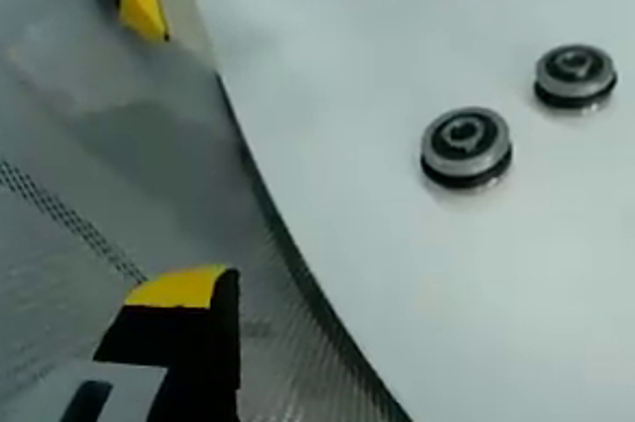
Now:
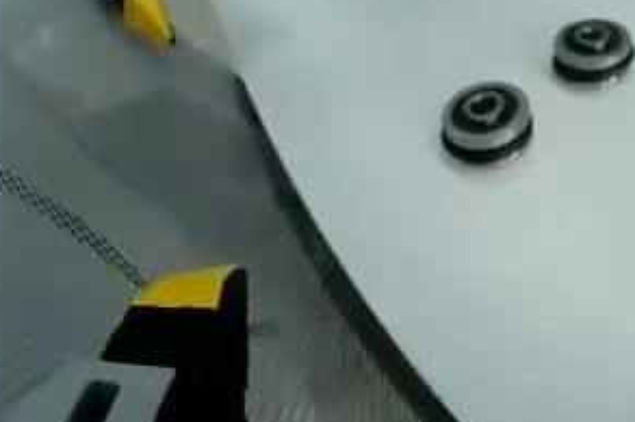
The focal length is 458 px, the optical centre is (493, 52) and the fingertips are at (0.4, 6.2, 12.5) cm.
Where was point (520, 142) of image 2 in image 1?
[498, 169]
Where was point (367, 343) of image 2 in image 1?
[345, 360]
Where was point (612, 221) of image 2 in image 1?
[590, 249]
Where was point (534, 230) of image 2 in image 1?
[511, 257]
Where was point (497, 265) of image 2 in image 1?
[474, 290]
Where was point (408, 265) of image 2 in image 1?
[385, 287]
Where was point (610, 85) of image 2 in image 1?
[591, 112]
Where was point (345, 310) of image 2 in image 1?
[324, 326]
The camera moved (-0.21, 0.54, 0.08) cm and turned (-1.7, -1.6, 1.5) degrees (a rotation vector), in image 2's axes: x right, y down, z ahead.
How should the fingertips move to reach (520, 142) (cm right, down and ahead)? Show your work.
Match in image 1: (498, 169)
Lens distortion: too large to triangulate
Depth by eye ≈ 20.2 cm
Right of the camera = (x - centre x) · depth / focal length = (520 - 493) · 20.2 / 458 = 1.2 cm
Down from the camera = (y - centre y) · depth / focal length = (142 - 52) · 20.2 / 458 = 4.0 cm
From the fingertips = (right, down, depth) - fingertips = (1.2, 4.0, 20.2) - (0.4, 6.2, 12.5) = (0.8, -2.2, 7.7) cm
Is that point where the fingertips would close? no
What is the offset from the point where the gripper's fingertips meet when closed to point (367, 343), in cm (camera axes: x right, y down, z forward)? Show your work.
Match in image 1: (345, 360)
Lens distortion: too large to triangulate
Depth by eye ≈ 15.5 cm
Right of the camera ≈ -5.2 cm
Down from the camera ≈ 11.9 cm
From the fingertips = (right, down, depth) - fingertips = (-5.2, 11.9, 15.5) - (0.4, 6.2, 12.5) = (-5.6, 5.7, 3.0) cm
Is that point where the fingertips would close? no
